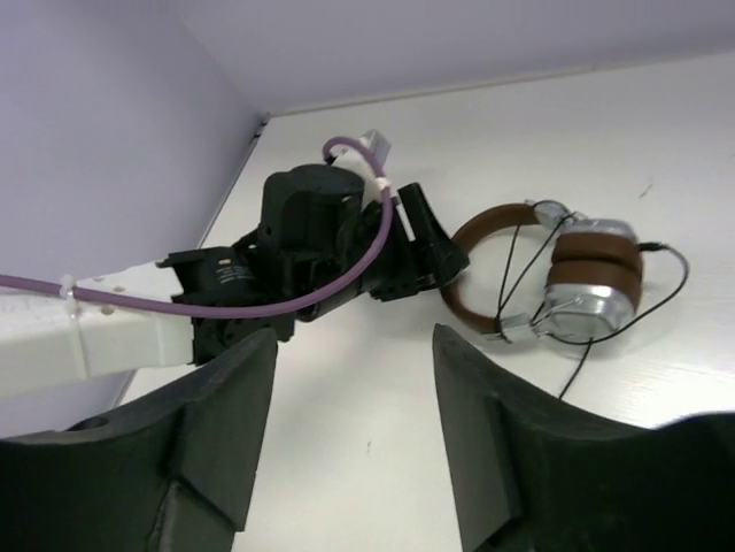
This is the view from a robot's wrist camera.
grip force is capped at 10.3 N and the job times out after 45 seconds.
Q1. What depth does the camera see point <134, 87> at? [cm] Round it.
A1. 72

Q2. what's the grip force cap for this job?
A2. the grip force cap is 10.3 N.

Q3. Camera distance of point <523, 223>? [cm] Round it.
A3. 49

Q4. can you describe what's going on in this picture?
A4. a robot arm with black joints, white links and a purple cable reaches in from the left over a white surface. its tip is right by a pair of brown and silver headphones with thin black wires. two dark gripper fingers show at the bottom of the frame, and the walls behind are pale.

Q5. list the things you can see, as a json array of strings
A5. ["robot arm", "purple cable", "headphones", "black wires", "gripper fingers", "white surface", "pale walls"]

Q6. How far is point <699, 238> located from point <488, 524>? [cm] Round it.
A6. 44

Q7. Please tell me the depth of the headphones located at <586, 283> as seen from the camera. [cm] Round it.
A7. 37

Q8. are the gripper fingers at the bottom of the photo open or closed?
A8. they're open, with a clear gap between them.

